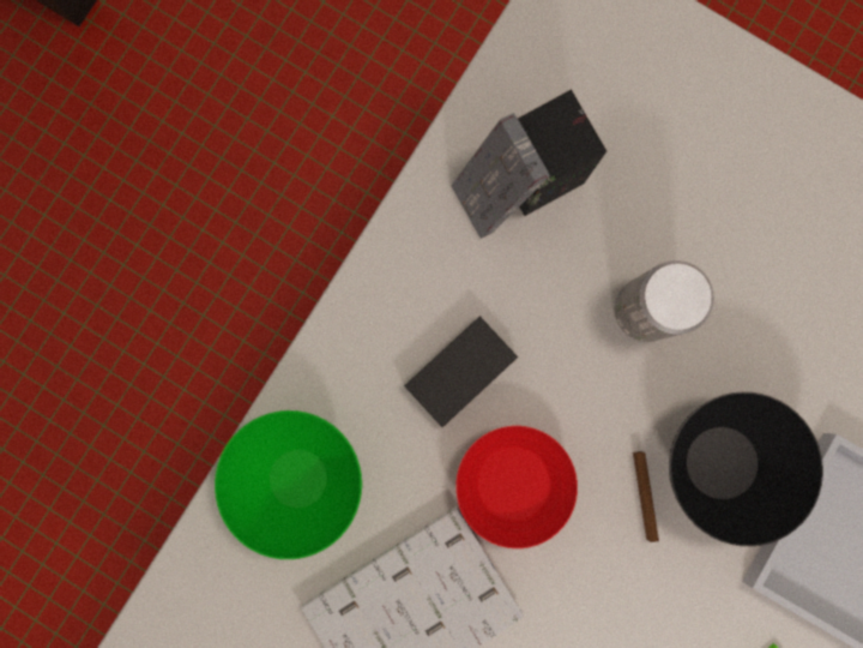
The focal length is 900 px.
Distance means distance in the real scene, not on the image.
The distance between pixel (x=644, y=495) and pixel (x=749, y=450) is 11.8 centimetres.
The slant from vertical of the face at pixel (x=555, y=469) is 37 degrees.
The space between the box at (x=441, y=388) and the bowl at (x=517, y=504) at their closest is 3.4 centimetres.
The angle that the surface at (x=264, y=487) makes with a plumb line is 46 degrees.
